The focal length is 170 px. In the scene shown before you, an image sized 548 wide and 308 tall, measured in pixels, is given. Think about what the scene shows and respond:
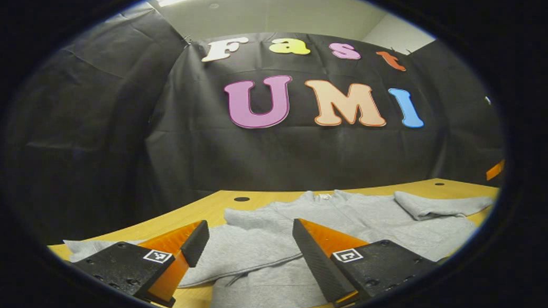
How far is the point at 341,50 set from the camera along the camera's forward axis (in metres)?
0.79

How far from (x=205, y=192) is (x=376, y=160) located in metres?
0.81

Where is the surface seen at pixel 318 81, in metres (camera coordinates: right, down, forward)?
(0.234, -0.412, 0.754)

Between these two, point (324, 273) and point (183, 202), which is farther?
point (183, 202)

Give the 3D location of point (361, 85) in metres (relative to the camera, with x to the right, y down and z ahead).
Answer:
(0.465, -0.399, 0.725)

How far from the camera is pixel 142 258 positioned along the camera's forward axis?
1.88 inches

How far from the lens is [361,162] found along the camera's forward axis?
671 millimetres

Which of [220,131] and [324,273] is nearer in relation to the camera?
[324,273]

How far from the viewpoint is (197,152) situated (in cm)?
76.1

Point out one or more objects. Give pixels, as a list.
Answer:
- grey cloth [438,207]
- yellow wooden desk [189,216]
- grey garment [337,218]

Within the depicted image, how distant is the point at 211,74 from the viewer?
784 mm

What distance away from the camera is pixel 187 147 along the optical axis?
0.76 meters

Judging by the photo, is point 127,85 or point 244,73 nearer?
point 127,85

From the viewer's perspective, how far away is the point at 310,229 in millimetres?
119

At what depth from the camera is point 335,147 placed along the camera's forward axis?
27.99 inches

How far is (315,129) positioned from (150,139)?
0.83m

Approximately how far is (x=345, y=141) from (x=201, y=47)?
104.4 cm

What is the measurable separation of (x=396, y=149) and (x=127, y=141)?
1.23 meters
